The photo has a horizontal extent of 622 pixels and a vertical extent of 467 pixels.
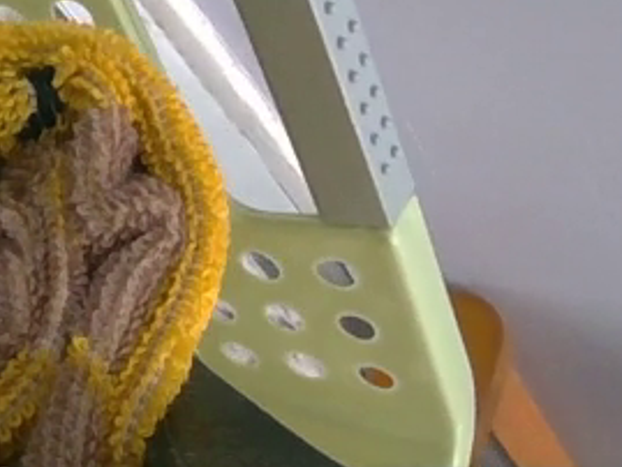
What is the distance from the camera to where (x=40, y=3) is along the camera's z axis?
0.538 feet

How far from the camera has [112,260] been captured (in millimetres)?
96

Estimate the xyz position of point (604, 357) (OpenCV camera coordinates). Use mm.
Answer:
(91, 39, 358)

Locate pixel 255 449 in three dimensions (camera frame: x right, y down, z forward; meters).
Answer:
(-0.005, 0.018, 0.086)

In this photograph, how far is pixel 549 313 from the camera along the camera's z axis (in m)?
0.349

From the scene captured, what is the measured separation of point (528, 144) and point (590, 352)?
0.365ft

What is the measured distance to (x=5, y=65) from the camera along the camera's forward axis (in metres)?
0.096

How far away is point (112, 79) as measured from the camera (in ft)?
0.323

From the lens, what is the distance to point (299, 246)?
0.181 meters

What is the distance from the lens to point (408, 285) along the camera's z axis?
0.590 ft

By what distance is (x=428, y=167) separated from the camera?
297mm

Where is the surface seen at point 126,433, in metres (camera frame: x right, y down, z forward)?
(-0.016, 0.018, 0.089)

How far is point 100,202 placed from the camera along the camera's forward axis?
96 mm
